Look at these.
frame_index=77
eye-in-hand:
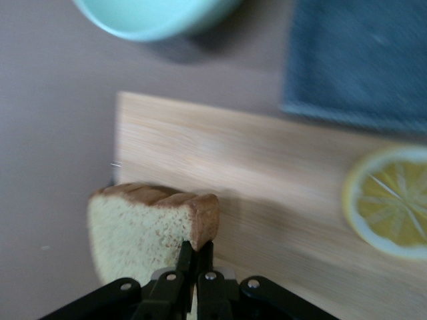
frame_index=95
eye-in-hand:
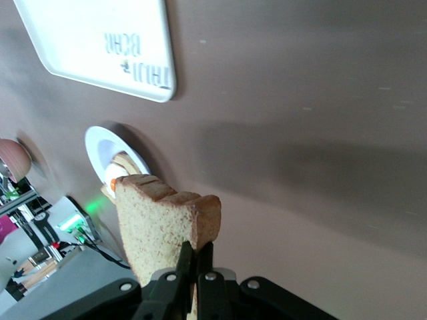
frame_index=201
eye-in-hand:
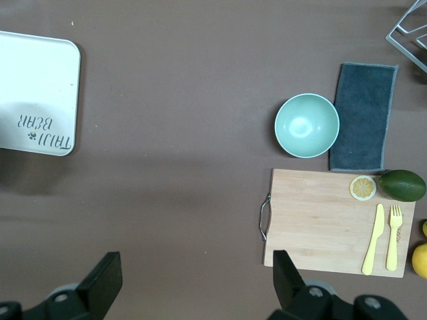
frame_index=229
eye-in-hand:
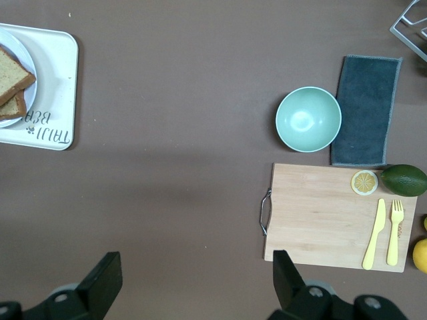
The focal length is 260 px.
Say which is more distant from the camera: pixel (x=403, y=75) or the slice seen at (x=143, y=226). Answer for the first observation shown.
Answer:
slice seen at (x=143, y=226)
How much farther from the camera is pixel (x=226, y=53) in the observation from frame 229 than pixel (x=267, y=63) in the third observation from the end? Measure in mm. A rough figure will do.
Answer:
314
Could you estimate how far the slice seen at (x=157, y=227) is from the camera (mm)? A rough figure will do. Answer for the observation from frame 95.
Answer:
179
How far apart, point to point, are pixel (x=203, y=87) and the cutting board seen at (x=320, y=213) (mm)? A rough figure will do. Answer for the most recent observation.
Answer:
393
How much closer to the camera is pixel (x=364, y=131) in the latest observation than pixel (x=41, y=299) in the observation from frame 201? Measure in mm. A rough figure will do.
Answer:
97
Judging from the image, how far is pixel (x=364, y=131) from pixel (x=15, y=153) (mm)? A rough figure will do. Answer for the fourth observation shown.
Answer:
822
